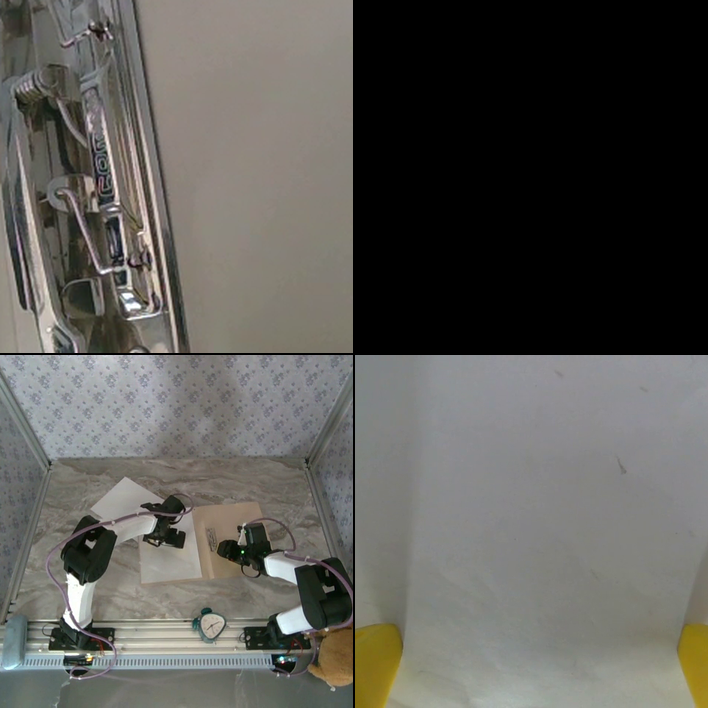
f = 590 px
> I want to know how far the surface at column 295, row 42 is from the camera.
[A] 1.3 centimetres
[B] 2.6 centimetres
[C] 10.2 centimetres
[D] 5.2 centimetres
C
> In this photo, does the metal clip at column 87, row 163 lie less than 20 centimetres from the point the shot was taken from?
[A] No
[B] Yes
B
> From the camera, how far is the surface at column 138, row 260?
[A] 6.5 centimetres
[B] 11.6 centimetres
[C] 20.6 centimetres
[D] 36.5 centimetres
B
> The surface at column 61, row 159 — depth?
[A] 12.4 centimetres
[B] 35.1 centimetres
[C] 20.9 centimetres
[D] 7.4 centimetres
A
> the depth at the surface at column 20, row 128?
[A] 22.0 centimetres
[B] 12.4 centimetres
B
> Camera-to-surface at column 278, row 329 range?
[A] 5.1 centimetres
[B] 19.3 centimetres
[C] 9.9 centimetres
C
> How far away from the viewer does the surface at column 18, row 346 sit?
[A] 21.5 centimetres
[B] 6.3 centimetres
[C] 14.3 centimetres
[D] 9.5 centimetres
C
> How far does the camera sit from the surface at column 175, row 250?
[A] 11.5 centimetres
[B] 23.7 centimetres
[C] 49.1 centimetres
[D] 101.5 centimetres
A
